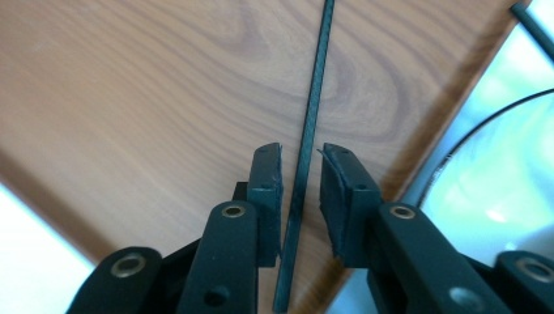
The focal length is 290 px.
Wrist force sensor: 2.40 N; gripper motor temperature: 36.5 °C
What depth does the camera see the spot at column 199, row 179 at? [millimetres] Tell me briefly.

131 mm, roughly.

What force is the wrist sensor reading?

The wrist force sensor reads 2.40 N.

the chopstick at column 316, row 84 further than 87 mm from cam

Yep

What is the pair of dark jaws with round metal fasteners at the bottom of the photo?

It is the robot's gripper.

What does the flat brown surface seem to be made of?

It seems to be made of wood, or something with a wood finish.

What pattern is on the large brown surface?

Wavy wood grain lines

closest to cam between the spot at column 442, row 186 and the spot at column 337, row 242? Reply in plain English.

The spot at column 337, row 242, by the look of it.

